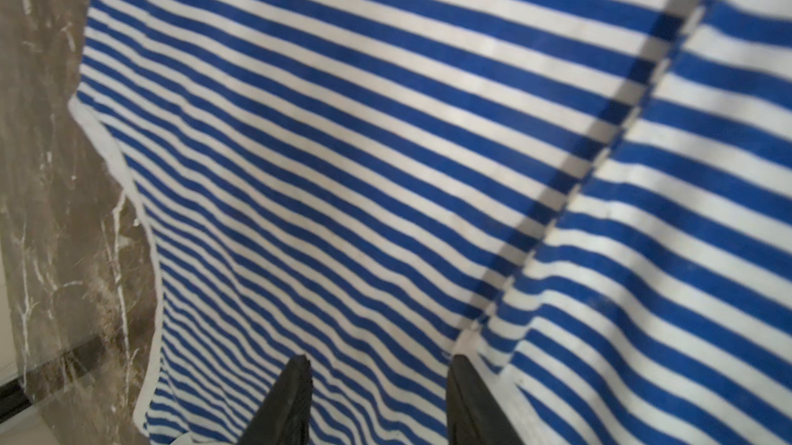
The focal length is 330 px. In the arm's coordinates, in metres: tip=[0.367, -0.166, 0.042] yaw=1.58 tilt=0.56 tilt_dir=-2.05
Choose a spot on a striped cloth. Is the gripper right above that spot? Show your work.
Striped cloth: pixel (367, 69)
Spot straight below the gripper: (413, 322)
Offset right in the picture ≈ -0.016 m
Offset up in the picture ≈ 0.081 m
Picture right, in the arm's axes = (cos(yaw), sin(yaw)) = (cos(1.58), sin(1.58)) = (-0.009, 1.000)
Picture up, in the arm's axes = (-sin(yaw), cos(yaw)) = (-1.000, -0.009)
Move = offset right * picture right + offset up * picture up = -0.016 * (-0.009, 1.000) + 0.081 * (-1.000, -0.009) = (-0.081, -0.017) m
Goal = tip + move = (0.367, -0.166) + (-0.081, -0.017) = (0.286, -0.183) m
Distance to move = sqrt((-0.081)^2 + (-0.017)^2) = 0.083 m
Lined up (within 0.02 m)? 0.083 >= 0.02, so no
